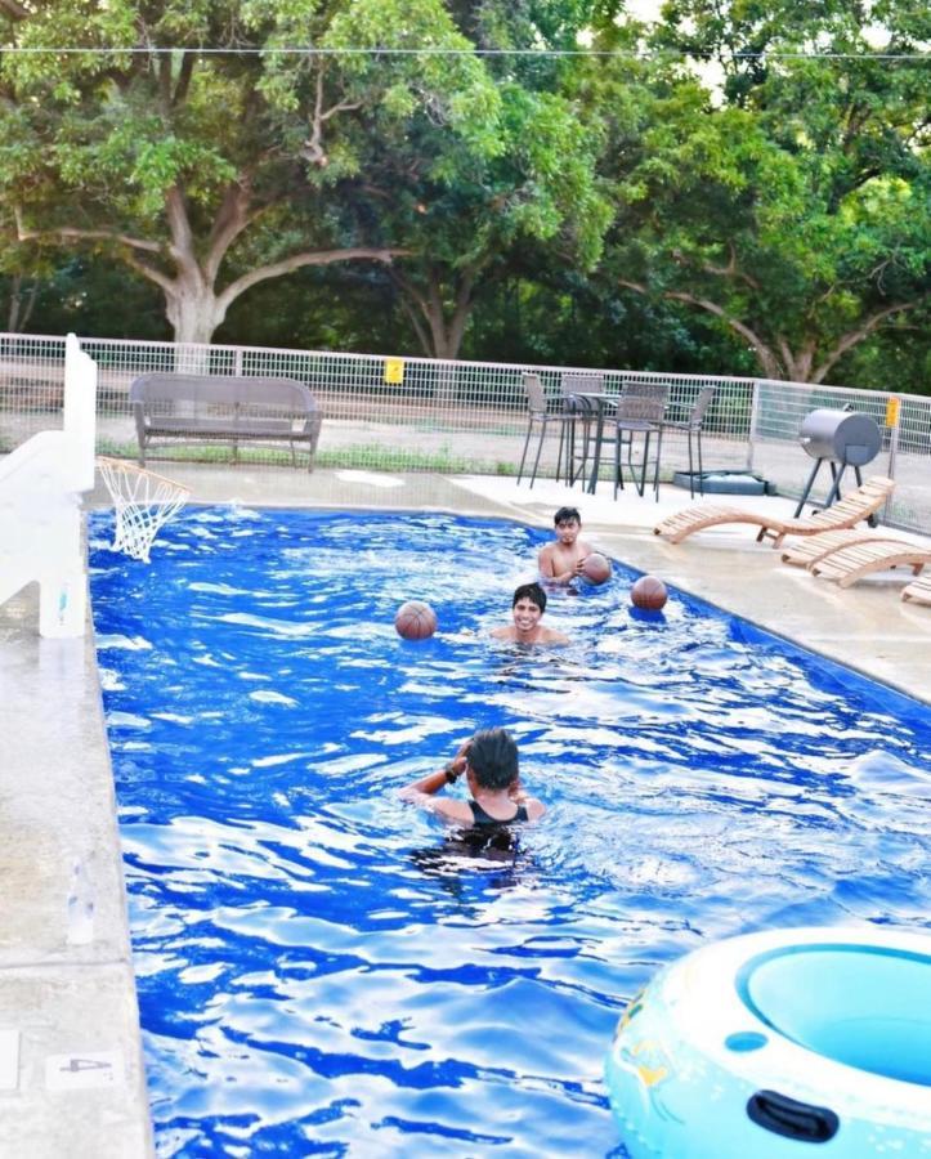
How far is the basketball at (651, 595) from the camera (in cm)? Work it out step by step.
Opposite edges: (630, 594), (668, 594)
Real span ~ 29.1 cm
Span in the image = 668 - 630 = 38 px
Focal length ~ 1610 px
Distance from the camera = focal length * real span / span in the image = 1610 * 29.1 / 38 = 1232.9 cm
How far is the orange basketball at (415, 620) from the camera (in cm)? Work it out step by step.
Opposite edges: (394, 621), (437, 621)
Real span ~ 29.7 cm
Span in the image = 437 - 394 = 43 px
Distance from the camera = focal length * real span / span in the image = 1610 * 29.7 / 43 = 1112.0 cm
